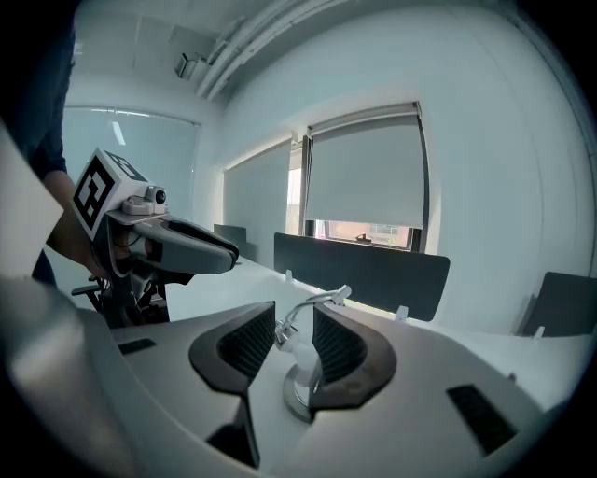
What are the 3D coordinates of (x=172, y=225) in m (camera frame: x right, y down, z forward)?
(-0.151, -0.013, 0.136)

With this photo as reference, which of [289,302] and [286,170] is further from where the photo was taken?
[286,170]

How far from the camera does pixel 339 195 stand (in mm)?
827

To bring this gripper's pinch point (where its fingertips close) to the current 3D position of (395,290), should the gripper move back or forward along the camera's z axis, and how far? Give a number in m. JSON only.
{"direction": "forward", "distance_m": 0.319}

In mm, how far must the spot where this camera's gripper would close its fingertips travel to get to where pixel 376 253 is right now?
467

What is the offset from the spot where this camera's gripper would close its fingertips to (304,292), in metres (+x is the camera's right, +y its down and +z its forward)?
(0.040, 0.220, 0.545)

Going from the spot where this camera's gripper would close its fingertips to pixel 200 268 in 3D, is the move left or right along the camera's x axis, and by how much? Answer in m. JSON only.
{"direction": "left", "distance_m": 0.086}

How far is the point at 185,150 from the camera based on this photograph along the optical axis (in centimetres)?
135.1

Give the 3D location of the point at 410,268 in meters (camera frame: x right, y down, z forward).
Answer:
(0.378, 0.108, 0.390)

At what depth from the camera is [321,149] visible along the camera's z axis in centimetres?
87.1

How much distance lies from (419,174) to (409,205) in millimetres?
175

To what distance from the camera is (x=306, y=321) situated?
17.37 inches

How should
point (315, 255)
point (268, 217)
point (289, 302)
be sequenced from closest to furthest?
point (289, 302) < point (315, 255) < point (268, 217)

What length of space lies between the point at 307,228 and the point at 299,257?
1.163 feet

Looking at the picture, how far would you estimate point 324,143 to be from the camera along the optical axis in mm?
854

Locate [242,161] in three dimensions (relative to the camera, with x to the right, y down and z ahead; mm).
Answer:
(-631, -841, 1429)

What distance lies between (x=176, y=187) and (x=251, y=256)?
1326mm

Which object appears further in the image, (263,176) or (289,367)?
(263,176)

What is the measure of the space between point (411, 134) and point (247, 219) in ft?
4.735

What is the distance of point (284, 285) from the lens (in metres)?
0.722

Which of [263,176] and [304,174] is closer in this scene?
[304,174]

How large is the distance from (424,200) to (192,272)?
34.83 inches

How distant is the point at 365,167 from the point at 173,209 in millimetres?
2035

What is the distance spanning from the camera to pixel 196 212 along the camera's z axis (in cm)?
160.0

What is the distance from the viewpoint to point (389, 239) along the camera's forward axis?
941 millimetres

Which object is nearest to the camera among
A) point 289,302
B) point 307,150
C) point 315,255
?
point 289,302

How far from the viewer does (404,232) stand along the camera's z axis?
86.5cm
